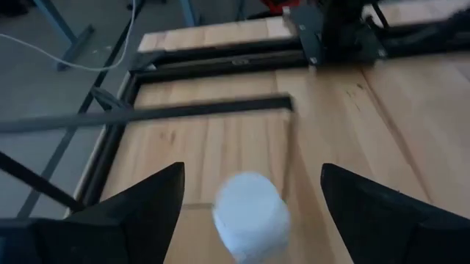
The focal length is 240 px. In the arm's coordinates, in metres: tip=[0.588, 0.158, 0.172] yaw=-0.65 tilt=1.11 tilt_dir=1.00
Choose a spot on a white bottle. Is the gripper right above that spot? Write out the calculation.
White bottle: at (251, 215)
Where the gripper would land: (264, 213)
Offset right in the picture ≈ -0.008 m
Offset up in the picture ≈ -0.001 m
Picture right, in the arm's axes = (cos(yaw), sin(yaw)) = (cos(-0.65), sin(-0.65)) = (0.796, -0.605)
Picture up, in the arm's axes = (-sin(yaw), cos(yaw)) = (0.605, 0.796)
Move = offset right × picture right + offset up × picture up = -0.008 × (0.796, -0.605) + (-0.001) × (0.605, 0.796) = (-0.007, 0.004) m
Target = tip + move = (0.588, 0.158) + (-0.007, 0.004) = (0.581, 0.162) m
Length of the move = √((-0.007)² + 0.004²) = 0.008 m
Lined up (within 0.02 m)? 0.008 < 0.02, so yes
